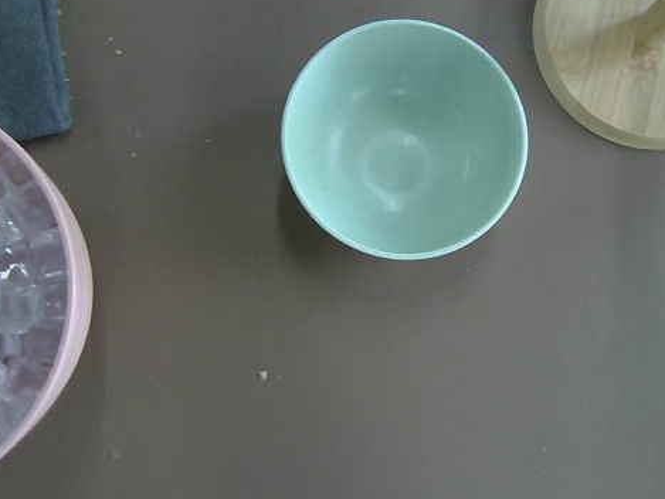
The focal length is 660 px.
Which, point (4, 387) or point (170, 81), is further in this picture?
point (170, 81)

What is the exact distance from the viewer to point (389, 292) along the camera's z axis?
1.326 ft

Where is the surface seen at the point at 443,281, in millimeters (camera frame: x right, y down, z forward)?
(69, 20, 403)

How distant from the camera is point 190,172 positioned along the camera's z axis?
16.35 inches

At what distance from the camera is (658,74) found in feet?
1.300

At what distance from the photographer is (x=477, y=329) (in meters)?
0.400

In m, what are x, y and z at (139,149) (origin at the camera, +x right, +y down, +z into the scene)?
(-0.120, -0.063, 0.418)

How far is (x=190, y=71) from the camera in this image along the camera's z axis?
1.380 feet

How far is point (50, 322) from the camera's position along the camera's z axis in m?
0.353

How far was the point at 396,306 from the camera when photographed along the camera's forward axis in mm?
403

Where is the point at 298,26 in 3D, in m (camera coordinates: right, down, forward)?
(-0.022, -0.144, 0.420)

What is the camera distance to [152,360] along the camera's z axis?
1.332 ft

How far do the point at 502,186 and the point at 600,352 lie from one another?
12.7 cm

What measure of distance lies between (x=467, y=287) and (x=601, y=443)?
0.123 m

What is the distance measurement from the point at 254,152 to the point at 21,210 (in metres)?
0.134

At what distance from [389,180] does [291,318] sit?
0.339 ft

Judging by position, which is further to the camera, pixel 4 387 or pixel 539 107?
pixel 539 107

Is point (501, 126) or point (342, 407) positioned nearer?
point (501, 126)

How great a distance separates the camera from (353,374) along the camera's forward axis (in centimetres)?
40.0

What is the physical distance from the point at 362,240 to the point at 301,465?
0.143m
